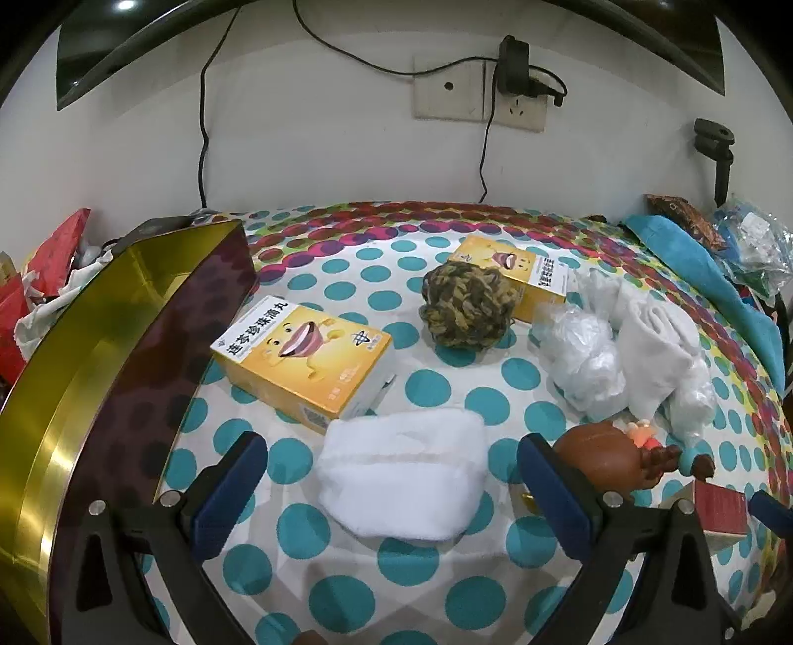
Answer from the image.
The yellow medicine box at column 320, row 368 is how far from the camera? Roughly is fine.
0.14 meters
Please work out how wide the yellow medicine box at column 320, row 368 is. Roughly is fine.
0.06 meters
